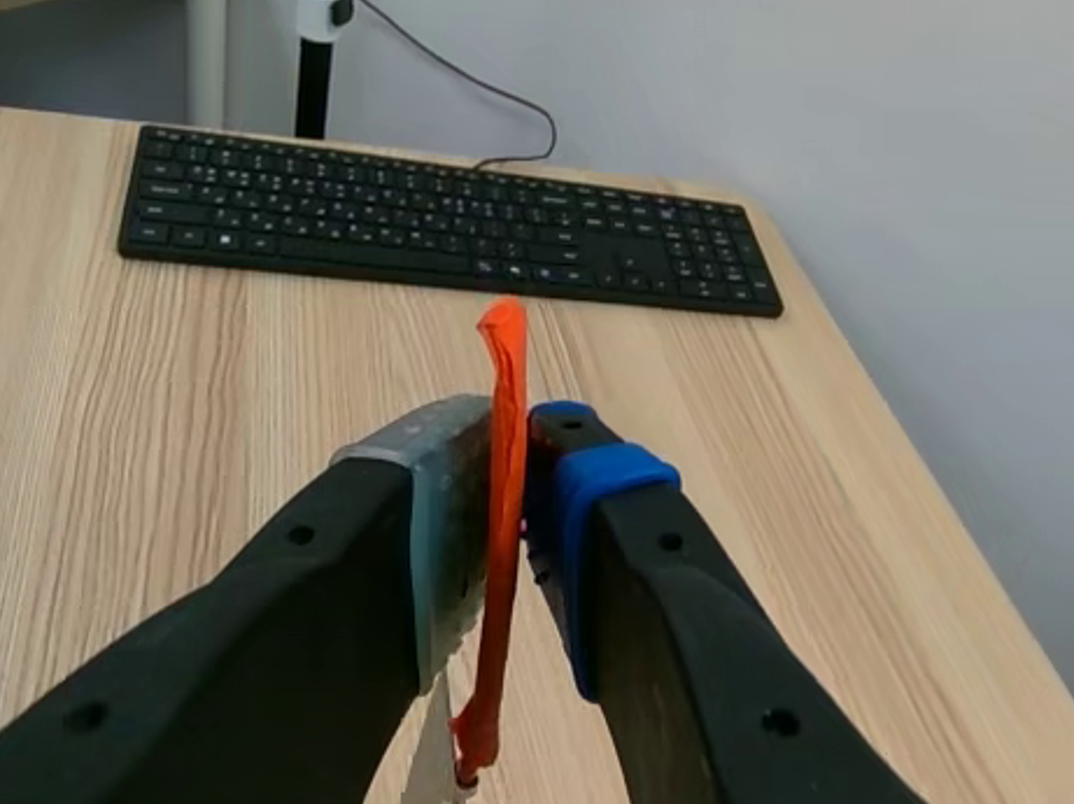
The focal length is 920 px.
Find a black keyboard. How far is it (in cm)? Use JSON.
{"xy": [210, 199], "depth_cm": 52.0}
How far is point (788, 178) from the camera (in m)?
0.715
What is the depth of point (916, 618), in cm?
47.0
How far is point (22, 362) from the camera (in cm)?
42.6
